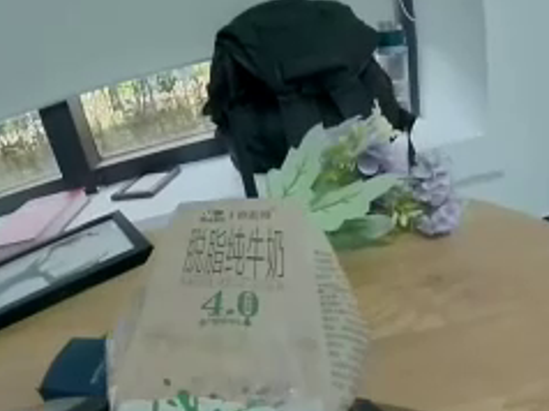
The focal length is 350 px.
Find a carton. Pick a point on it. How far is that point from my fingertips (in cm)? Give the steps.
Where the fingertips would meet: pixel (209, 407), depth ≈ 10.7 cm
Carton: pixel (236, 338), depth ≈ 9.4 cm
Forward = object depth - fingertip depth = 9.4 - 10.7 = -1.3 cm
Right of the fingertips ≈ 0.9 cm
Down from the fingertips ≈ -2.7 cm
Distance = √(forward² + right² + down²) = √((-1.3)² + 0.9² + (-2.7)²) = 3.1 cm
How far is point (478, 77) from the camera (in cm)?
62.0
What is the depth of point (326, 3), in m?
0.629
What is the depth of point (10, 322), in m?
0.281
